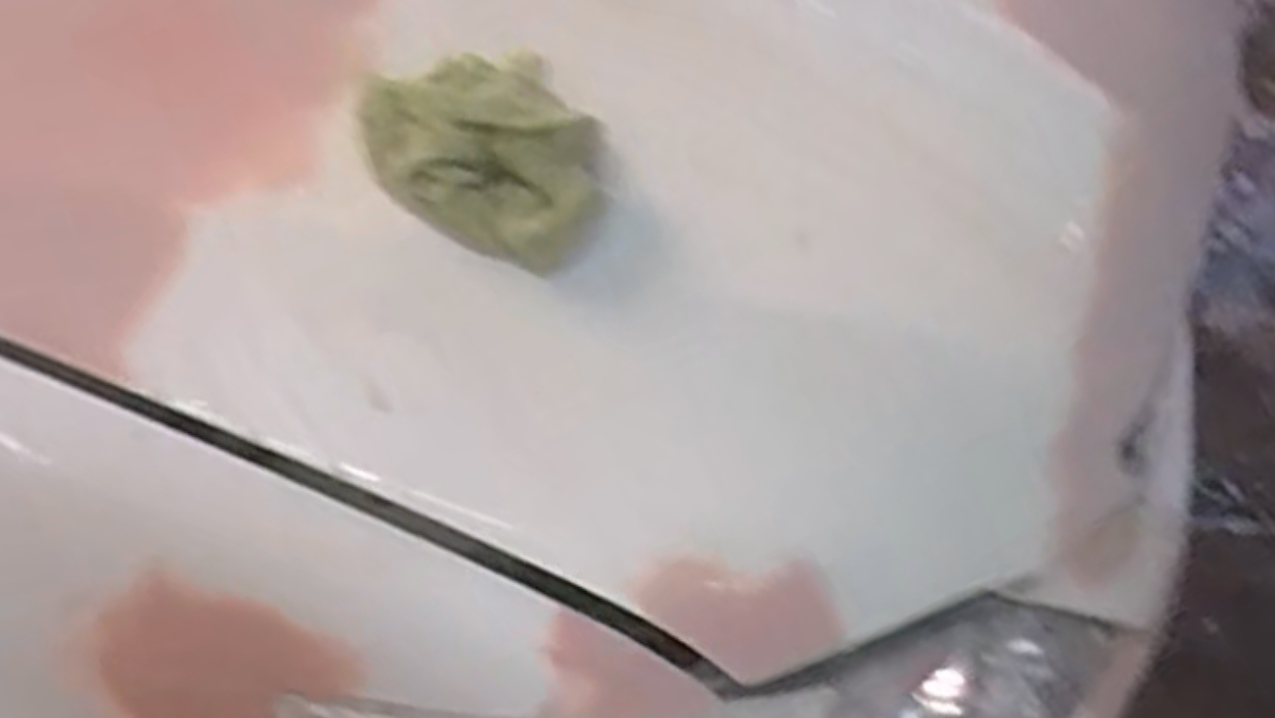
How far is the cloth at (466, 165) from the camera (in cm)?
64.5
